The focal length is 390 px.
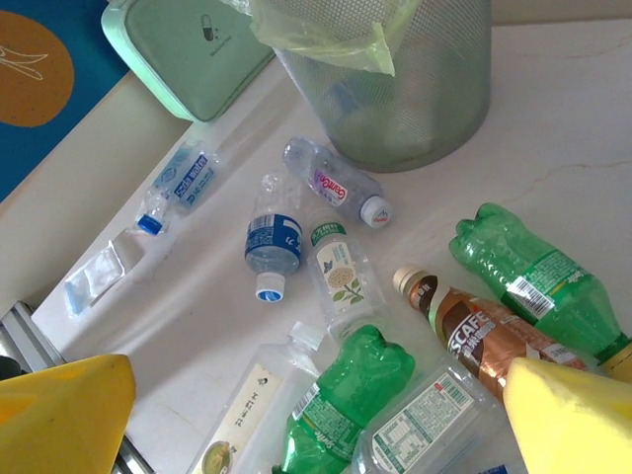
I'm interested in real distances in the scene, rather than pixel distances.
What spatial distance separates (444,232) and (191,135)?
533mm

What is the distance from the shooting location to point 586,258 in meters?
0.335

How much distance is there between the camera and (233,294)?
1.571ft

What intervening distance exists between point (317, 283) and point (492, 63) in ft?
1.275

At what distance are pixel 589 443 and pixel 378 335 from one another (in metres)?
0.259

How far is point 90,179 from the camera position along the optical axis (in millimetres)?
707

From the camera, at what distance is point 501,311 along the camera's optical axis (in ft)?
0.963

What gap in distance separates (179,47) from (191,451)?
1.925 feet

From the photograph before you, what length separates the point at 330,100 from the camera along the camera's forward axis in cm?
41.0

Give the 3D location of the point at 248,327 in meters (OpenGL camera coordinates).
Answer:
(-0.075, -0.103, -0.443)

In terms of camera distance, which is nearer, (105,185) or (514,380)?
(514,380)

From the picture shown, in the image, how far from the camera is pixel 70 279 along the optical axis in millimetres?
637

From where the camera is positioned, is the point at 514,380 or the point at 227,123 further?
the point at 227,123

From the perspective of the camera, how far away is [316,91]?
0.408m

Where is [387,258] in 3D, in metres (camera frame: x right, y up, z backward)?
(0.079, -0.023, -0.417)

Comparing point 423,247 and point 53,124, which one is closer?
point 423,247

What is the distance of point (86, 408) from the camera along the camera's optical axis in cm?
7.6
